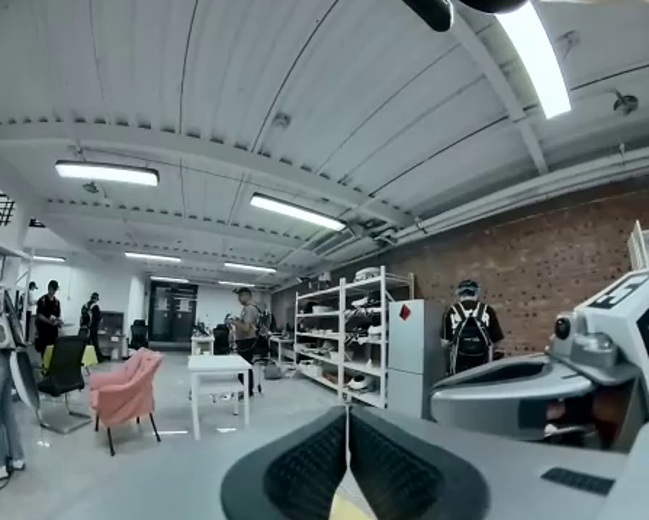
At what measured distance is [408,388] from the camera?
2.11 metres

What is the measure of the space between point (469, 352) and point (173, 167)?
3.56 metres

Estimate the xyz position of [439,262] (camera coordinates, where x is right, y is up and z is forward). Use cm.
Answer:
(157.9, 0.9, 280.5)

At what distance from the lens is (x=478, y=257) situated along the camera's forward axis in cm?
232.7

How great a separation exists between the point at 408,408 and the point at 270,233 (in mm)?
3707

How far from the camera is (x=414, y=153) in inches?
82.13

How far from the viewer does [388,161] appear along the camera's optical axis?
2.27 m

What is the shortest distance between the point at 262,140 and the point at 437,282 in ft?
8.86

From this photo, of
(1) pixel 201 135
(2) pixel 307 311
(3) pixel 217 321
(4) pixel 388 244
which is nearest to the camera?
(1) pixel 201 135

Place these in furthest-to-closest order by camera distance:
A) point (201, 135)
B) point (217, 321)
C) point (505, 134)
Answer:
point (217, 321)
point (201, 135)
point (505, 134)

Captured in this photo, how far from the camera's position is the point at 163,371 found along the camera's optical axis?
13.410 feet

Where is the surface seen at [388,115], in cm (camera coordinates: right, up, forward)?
(50.7, 124.6, 170.1)

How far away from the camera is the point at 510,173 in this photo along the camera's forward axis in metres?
2.01

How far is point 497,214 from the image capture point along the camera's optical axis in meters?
2.21

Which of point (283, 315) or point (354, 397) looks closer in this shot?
point (354, 397)

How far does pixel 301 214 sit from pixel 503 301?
255.1 cm

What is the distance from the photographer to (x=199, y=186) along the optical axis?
2.74 meters

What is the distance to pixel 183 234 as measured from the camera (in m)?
4.23

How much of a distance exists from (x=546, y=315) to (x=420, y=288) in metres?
1.70

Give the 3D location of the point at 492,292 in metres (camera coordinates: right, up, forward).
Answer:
(1.925, -0.311, 2.075)

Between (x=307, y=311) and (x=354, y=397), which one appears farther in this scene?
(x=307, y=311)

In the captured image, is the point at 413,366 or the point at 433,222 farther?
the point at 433,222

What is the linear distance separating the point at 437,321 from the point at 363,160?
2027 millimetres
